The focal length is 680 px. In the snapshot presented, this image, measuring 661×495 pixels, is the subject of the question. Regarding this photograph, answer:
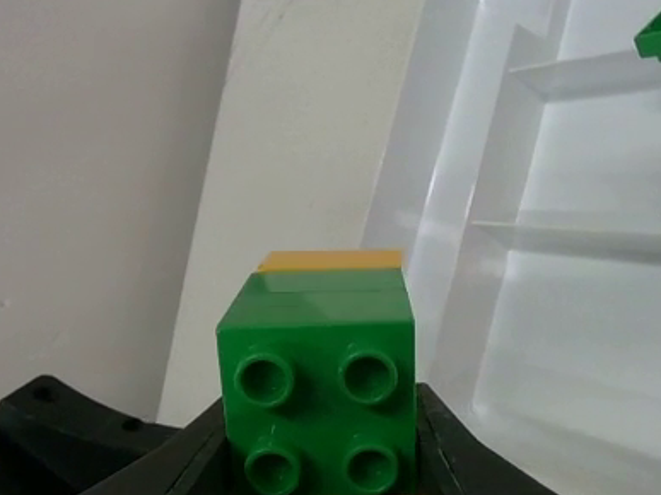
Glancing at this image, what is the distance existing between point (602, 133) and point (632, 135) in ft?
0.056

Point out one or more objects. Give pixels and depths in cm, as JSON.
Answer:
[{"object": "green brick", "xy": [320, 388], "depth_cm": 11.0}]

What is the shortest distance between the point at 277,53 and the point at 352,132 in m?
0.201

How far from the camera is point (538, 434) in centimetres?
31.2

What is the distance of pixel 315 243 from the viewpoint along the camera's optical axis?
537 mm

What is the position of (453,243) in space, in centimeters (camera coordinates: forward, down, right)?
(39.8, -0.2, 7.3)

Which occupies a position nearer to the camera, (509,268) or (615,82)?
(615,82)

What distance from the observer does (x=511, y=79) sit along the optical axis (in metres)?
0.348

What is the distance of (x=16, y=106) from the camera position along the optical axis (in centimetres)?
74.3

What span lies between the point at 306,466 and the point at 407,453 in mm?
17

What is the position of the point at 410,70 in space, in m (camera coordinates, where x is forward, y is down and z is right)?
(0.412, -0.105, 0.048)

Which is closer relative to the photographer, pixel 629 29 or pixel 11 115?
pixel 629 29

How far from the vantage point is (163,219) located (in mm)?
828

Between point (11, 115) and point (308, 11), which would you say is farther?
point (11, 115)

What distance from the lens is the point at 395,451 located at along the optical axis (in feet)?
0.358

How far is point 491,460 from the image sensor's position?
0.095 m

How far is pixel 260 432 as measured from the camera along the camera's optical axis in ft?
0.362

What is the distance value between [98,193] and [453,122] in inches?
19.51
